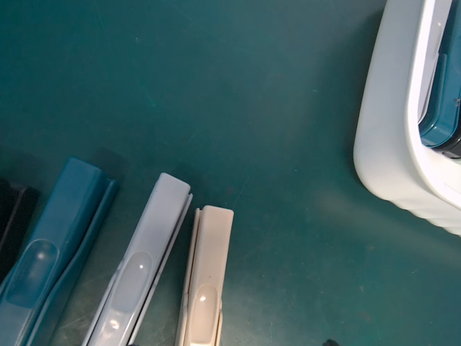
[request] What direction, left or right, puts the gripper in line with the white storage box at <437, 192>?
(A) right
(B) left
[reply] A
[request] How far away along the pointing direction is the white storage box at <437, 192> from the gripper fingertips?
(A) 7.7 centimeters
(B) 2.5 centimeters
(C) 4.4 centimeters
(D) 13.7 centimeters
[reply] A
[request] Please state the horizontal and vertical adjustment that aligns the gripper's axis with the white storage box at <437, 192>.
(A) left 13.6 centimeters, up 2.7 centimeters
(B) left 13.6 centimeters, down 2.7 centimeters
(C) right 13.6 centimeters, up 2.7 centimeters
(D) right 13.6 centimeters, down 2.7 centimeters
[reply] C
